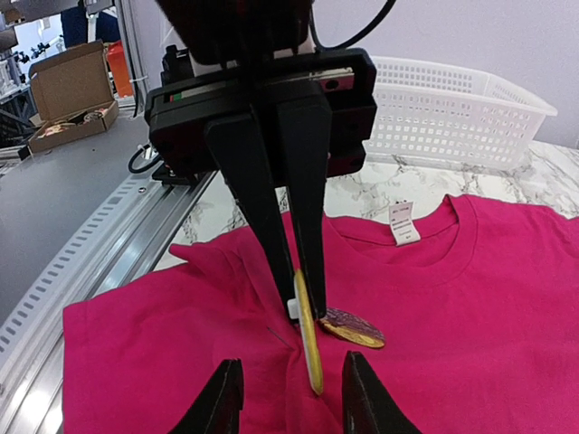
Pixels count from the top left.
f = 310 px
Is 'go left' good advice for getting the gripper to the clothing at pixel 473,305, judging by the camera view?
No.
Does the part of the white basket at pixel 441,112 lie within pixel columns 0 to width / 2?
No.
